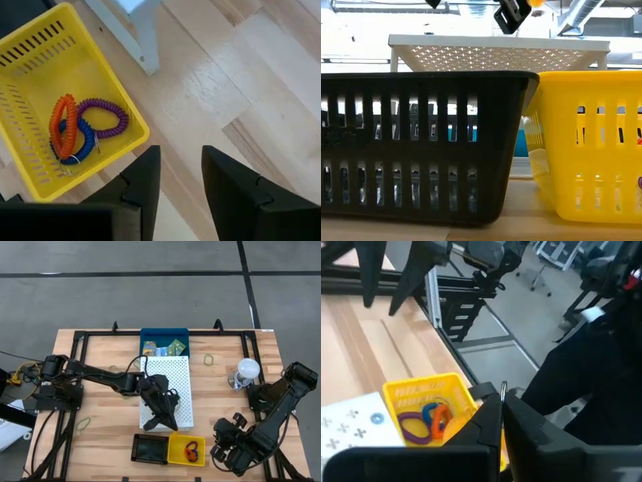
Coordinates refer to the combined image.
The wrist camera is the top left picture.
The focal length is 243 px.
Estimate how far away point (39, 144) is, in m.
0.247
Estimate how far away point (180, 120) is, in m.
0.265
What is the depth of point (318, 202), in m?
0.246
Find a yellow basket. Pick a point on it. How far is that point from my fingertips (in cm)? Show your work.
Where the fingertips would meet: at (181, 154), depth ≈ 10.9 cm
Yellow basket: at (9, 45), depth ≈ 23.2 cm
Forward = object depth − fingertip depth = 23.2 − 10.9 = 12.3 cm
Right of the fingertips ≈ -15.5 cm
Down from the fingertips ≈ -8.4 cm
Distance = √(forward² + right² + down²) = √(12.3² + (-15.5)² + (-8.4)²) = 21.5 cm
